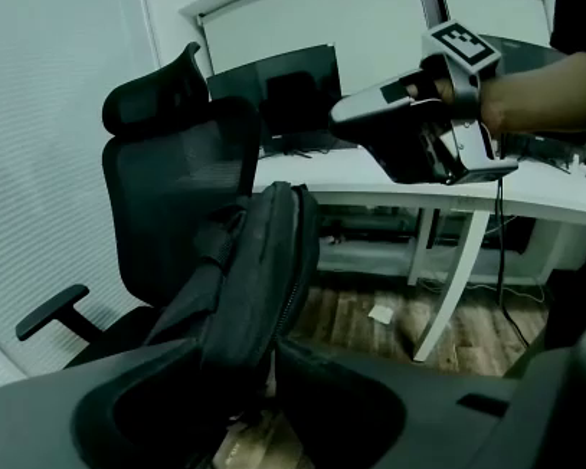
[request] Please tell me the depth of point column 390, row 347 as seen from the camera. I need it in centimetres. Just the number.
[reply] 101.4
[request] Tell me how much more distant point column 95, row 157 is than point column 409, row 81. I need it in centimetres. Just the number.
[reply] 44.0
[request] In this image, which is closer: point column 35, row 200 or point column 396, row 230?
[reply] point column 35, row 200
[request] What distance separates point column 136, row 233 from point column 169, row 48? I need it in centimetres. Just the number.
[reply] 118.8
